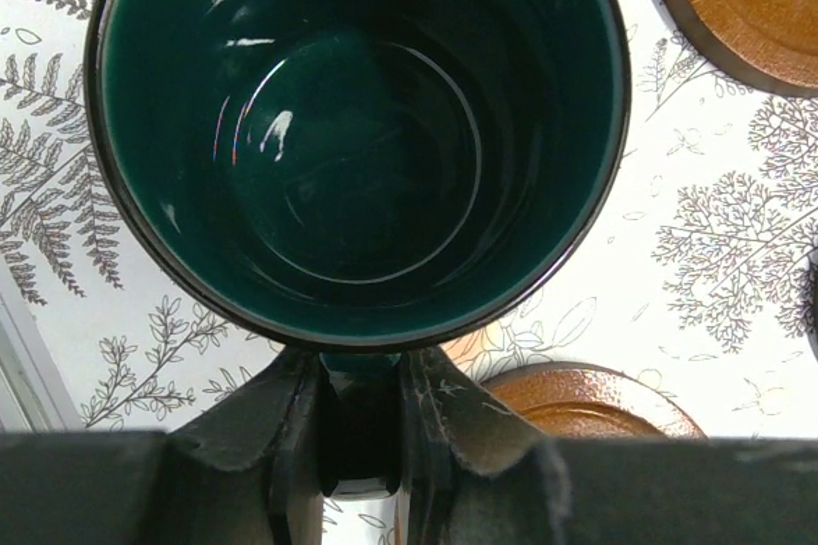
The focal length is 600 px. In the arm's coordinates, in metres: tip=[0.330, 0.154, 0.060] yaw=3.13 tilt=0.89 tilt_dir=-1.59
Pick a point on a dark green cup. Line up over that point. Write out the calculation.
Dark green cup: at (357, 127)
Spot straight below the gripper: (370, 334)
Gap right in the picture ~ -0.003 m
Gap up in the picture ~ 0.051 m
Picture right, in the arm's axes = (cos(yaw), sin(yaw)) = (cos(3.13), sin(3.13)) = (-1.000, 0.012)
Picture up, in the arm's axes = (-sin(yaw), cos(yaw)) = (-0.012, -1.000)
Move = gap right * picture right + gap up * picture up = -0.003 * (-1.000, 0.012) + 0.051 * (-0.012, -1.000) = (0.002, -0.051) m
Goal = tip + move = (0.330, 0.154) + (0.002, -0.051) = (0.332, 0.103) m
Distance to move = sqrt(0.002**2 + (-0.051)**2) = 0.051 m
Lined up before the move (within 0.02 m)? 0.051 >= 0.02, so no
